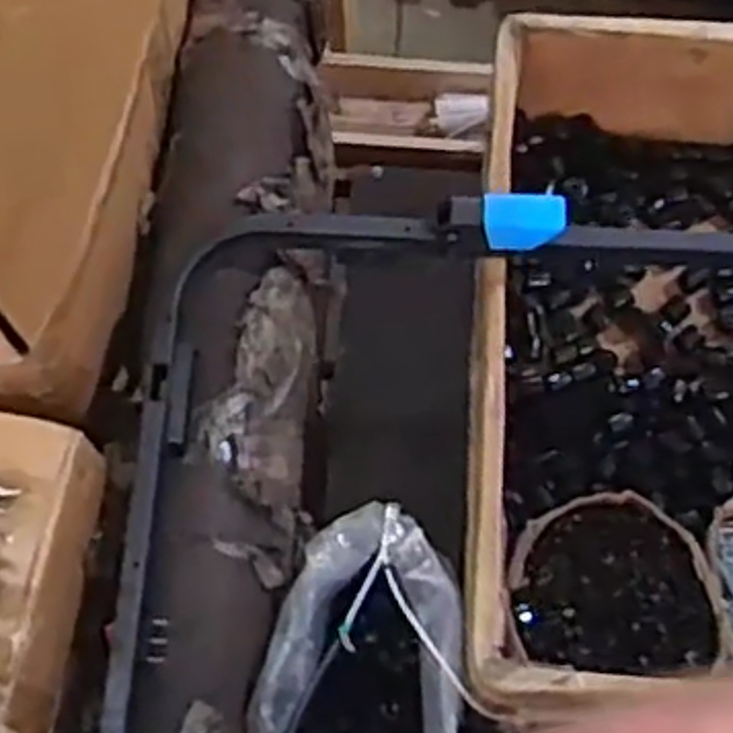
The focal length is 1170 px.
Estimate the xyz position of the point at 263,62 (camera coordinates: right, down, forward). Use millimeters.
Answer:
(-77, -232, 886)

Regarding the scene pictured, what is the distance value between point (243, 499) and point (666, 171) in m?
0.498

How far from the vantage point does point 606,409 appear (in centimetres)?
95.3

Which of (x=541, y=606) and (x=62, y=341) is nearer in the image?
(x=62, y=341)

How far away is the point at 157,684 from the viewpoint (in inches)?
28.15

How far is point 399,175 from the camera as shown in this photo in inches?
41.97

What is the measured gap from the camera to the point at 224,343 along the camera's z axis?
791 mm

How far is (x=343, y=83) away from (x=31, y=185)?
0.556 m

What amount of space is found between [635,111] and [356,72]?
0.963 feet

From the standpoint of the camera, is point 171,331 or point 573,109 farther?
point 573,109

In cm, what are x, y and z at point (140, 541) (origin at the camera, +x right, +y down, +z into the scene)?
(-13.5, 10.4, 71.8)

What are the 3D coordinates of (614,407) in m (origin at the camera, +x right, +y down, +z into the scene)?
(0.207, 0.033, 0.959)

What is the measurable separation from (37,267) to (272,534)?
0.234 m

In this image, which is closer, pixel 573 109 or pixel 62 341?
pixel 62 341

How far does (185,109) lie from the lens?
885 millimetres

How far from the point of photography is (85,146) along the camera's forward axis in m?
0.724

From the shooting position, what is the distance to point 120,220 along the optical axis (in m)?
0.829

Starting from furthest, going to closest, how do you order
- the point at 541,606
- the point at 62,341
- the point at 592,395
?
the point at 592,395 → the point at 541,606 → the point at 62,341

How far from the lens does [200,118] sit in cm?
86.8

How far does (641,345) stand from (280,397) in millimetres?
346

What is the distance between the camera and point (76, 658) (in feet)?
2.471

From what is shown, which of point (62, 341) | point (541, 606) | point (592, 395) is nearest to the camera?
point (62, 341)

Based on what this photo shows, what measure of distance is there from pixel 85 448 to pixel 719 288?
1.904 ft
